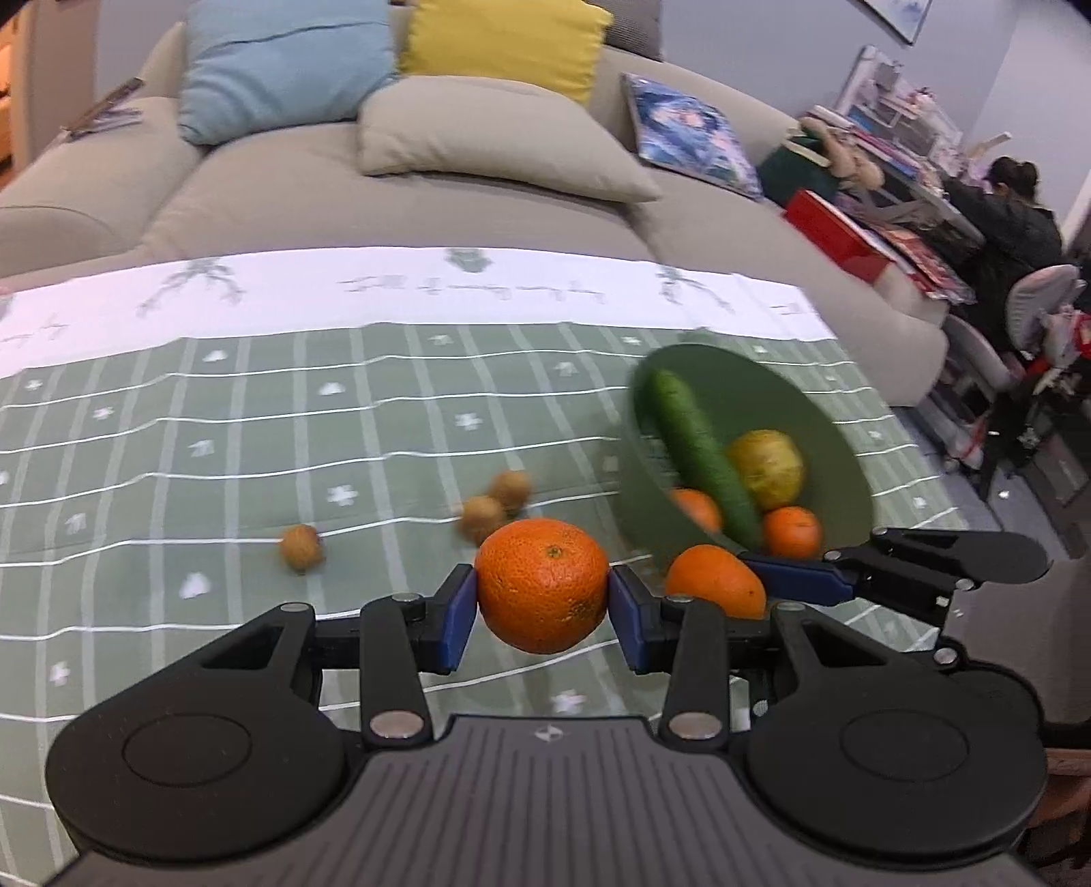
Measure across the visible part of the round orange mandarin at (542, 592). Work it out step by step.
Actual size ≈ 4.1 cm
Endpoints: (542, 518), (542, 654)
Apparent size = 654 - 518 = 136 px
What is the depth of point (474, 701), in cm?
23.4
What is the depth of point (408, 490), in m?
0.305
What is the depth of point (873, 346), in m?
0.930
